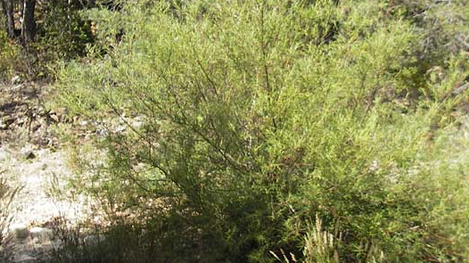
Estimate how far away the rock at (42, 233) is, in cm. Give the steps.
Edge pixels: (29, 232), (53, 235)
Physical size ~ 20.6 cm
Size in the image = sqrt((53 - 29)**2 + (235 - 232)**2) = 24 px
Focal length ~ 540 px
Depth = focal length * physical size / size in the image = 540 * 20.6 / 24 = 463.5 cm
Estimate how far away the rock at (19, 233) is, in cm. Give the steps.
Edge pixels: (10, 232), (29, 232)
Physical size ~ 16.9 cm
Size in the image = 29 - 10 = 19 px
Depth = focal length * physical size / size in the image = 540 * 16.9 / 19 = 480.3 cm
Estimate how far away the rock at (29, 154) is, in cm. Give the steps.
Edge pixels: (21, 153), (35, 153)
Physical size ~ 19.5 cm
Size in the image = 35 - 21 = 14 px
Depth = focal length * physical size / size in the image = 540 * 19.5 / 14 = 752.1 cm
